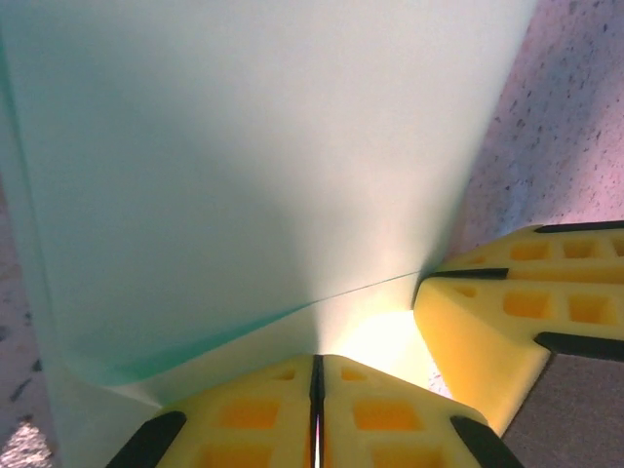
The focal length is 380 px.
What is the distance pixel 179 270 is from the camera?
61 millimetres

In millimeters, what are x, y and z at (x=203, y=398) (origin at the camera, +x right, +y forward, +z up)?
(-20, 68, -30)

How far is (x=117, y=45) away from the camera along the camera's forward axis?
1.72 inches

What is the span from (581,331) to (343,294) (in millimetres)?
48

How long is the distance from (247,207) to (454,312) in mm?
60

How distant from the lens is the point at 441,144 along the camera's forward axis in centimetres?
9.0

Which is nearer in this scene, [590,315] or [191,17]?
[191,17]

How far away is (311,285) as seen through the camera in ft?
0.267

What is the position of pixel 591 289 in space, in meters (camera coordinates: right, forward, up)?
(0.062, 0.084, -0.012)

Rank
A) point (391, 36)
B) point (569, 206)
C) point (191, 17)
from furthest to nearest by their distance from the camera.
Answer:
point (569, 206) → point (391, 36) → point (191, 17)

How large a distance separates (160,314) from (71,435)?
0.024 m

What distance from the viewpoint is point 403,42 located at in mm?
70

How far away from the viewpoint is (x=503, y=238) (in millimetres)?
115

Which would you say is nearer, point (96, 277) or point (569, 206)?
point (96, 277)

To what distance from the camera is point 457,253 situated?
0.387ft

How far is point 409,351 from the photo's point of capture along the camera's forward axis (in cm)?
12.4

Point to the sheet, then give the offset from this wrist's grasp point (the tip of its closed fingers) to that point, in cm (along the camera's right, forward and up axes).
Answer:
[253, 166], offset (-1.1, -3.2, 4.5)

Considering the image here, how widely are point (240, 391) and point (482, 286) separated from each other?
64 millimetres
